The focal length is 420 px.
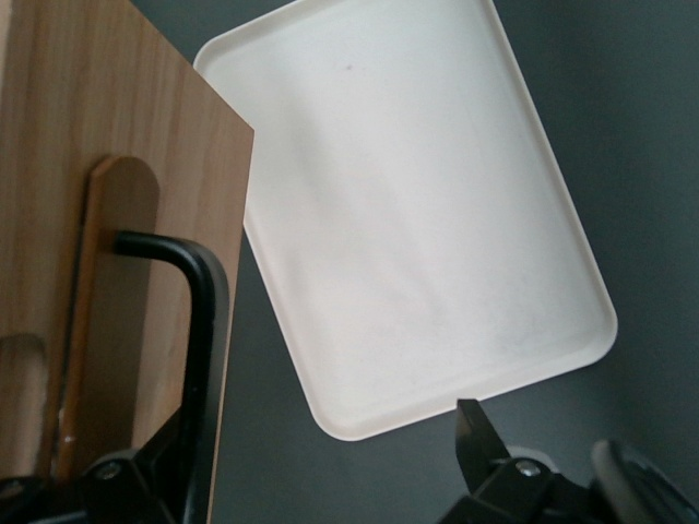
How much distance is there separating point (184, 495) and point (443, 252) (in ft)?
0.962

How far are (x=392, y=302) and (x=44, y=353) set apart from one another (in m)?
0.288

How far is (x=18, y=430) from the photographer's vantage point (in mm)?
102

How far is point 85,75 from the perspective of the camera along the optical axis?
11.3cm

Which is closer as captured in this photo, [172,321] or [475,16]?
[172,321]

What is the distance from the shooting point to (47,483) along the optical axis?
0.351 ft

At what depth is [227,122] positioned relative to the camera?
19.1 cm

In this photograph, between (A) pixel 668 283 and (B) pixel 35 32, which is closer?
(B) pixel 35 32

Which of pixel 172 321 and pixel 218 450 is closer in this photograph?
pixel 172 321

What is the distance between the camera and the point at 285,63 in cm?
38.1

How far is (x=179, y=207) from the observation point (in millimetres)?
158

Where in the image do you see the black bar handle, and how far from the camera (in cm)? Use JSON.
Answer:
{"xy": [203, 328], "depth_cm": 11.3}

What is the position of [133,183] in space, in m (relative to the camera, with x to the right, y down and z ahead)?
(-0.068, -0.024, 0.129)

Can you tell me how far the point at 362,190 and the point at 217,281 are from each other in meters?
0.269

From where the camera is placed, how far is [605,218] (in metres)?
0.351

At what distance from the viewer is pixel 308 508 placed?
0.384 metres

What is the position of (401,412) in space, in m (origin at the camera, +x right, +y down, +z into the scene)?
(0.041, 0.133, 0.372)

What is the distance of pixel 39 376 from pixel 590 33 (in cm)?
43.1
